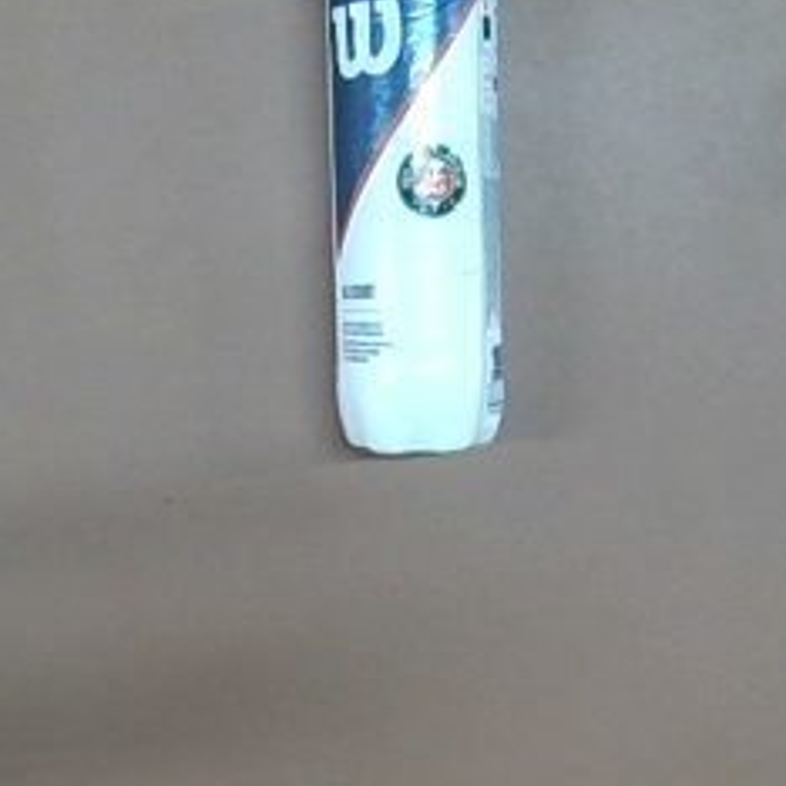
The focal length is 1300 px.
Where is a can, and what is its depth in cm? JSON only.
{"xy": [411, 11], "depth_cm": 53.2}
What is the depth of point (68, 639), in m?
0.652
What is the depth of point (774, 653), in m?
0.647
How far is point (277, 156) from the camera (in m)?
0.611
